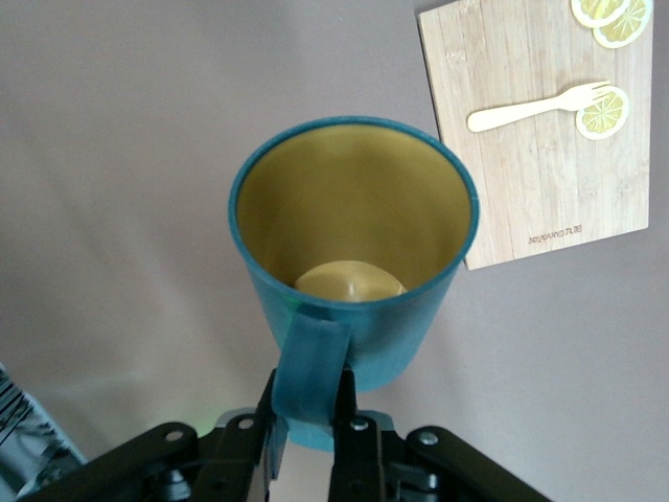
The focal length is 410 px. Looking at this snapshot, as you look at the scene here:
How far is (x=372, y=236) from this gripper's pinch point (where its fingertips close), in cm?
8.6

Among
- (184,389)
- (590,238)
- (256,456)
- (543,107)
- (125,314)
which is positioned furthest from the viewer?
(184,389)

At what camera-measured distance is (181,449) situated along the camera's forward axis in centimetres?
10.7

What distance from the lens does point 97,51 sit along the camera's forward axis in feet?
1.573

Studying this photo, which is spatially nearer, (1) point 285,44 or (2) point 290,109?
(1) point 285,44

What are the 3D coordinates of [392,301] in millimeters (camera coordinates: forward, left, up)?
(116, -16, -13)

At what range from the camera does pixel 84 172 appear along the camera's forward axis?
543 mm

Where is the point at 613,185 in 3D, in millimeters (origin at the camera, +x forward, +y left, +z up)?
(510, -350, 88)

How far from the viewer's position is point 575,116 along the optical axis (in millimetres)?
474

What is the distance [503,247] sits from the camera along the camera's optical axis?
1.814 ft

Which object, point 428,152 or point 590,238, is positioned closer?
point 428,152

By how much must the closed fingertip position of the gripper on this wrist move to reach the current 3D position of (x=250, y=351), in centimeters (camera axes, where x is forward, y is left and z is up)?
(49.7, 13.2, -9.5)

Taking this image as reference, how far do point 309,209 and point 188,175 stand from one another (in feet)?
1.349

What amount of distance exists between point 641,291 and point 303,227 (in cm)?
60.9

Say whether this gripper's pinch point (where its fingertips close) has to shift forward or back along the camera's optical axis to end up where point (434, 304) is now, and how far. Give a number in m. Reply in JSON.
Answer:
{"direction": "back", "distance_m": 0.031}

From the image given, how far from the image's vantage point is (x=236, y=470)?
92 millimetres

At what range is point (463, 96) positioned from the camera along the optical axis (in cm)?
47.1

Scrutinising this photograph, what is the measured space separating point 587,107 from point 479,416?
512mm

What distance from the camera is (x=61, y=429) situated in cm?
75.7

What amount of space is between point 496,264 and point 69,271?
633 mm

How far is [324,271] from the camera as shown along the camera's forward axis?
220 mm

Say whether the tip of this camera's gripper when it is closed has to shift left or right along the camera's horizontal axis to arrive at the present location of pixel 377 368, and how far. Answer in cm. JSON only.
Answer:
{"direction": "right", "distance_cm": 2.6}

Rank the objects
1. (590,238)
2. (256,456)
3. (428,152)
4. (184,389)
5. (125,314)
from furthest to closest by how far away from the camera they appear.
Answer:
(184,389) > (125,314) > (590,238) > (428,152) > (256,456)

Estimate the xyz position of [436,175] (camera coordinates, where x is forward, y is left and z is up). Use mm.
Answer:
(158, -38, 31)

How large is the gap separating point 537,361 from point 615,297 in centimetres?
14.9

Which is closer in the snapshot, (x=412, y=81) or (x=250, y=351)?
(x=412, y=81)

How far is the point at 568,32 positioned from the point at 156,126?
1.625ft
